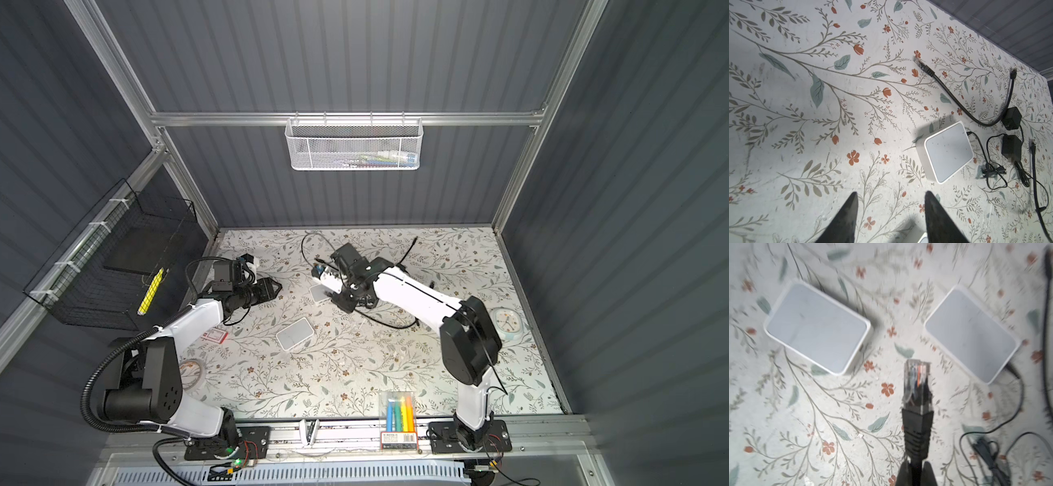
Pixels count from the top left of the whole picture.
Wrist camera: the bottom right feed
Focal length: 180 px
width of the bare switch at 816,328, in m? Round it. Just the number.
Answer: 0.07
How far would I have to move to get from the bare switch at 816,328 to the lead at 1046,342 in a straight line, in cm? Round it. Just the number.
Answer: 28
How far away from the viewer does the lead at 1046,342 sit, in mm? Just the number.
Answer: 226
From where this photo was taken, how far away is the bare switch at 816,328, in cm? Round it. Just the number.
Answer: 20
